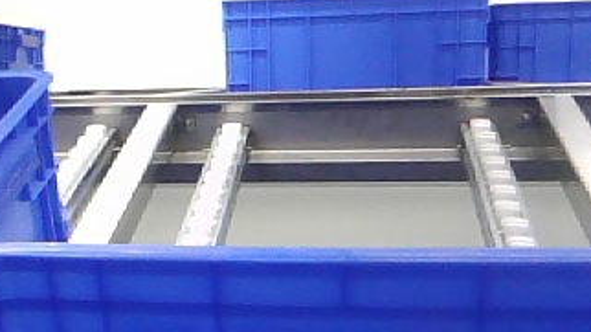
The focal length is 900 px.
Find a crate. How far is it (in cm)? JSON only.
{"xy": [380, 41], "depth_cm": 132.8}
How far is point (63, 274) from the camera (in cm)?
48.3
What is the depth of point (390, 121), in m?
1.046
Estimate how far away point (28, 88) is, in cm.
76.3
